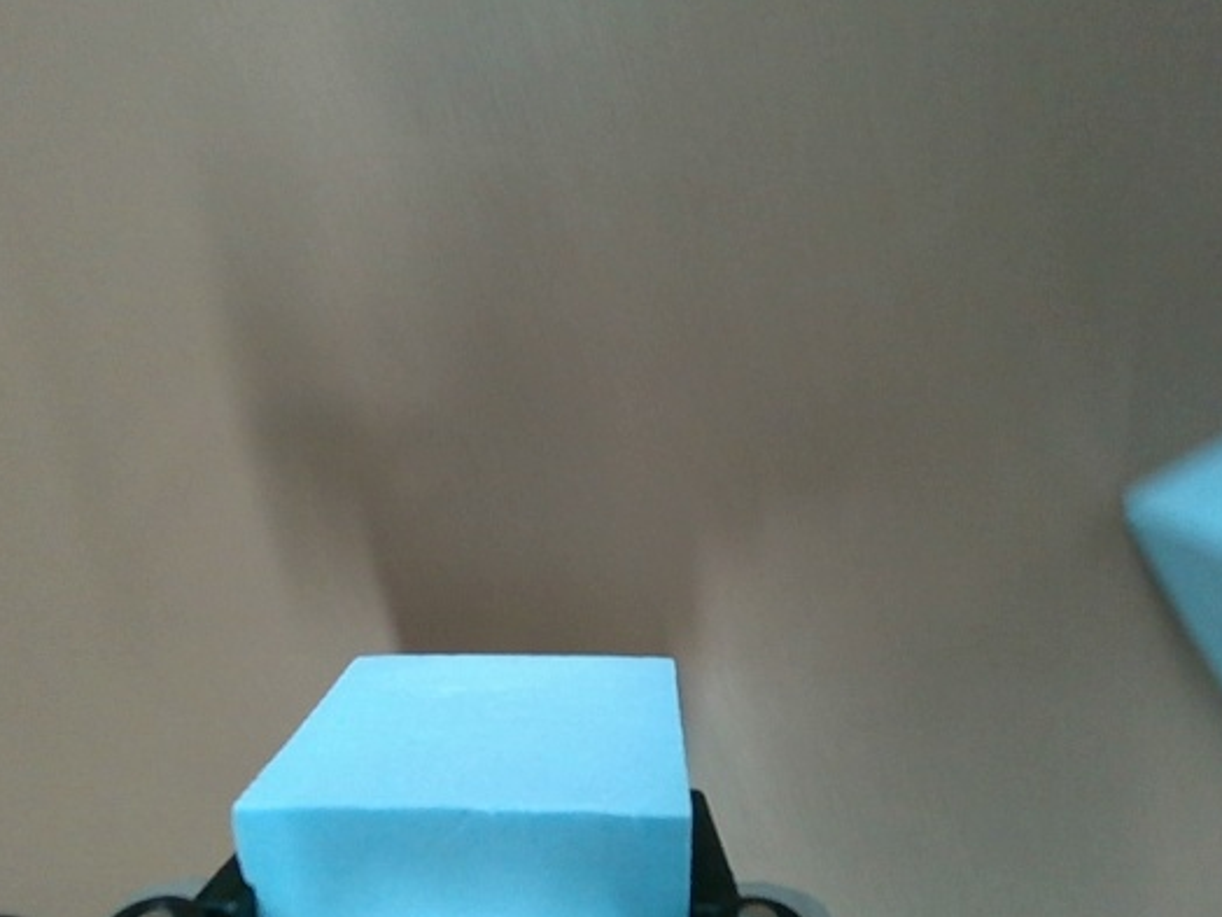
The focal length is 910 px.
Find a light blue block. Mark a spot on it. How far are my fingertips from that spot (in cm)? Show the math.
Where the fingertips would meet: pixel (491, 862), depth ≈ 16.4 cm
Light blue block: pixel (465, 836), depth ≈ 11.5 cm
Ahead = object depth - fingertip depth = 11.5 - 16.4 = -4.9 cm
Right of the fingertips ≈ 0.0 cm
Down from the fingertips ≈ -2.2 cm
Straight-line distance = √(ahead² + right² + down²) = √((-4.9)² + 0.0² + (-2.2)²) = 5.4 cm
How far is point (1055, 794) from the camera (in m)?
0.196
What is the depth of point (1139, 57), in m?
0.164
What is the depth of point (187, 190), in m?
0.193
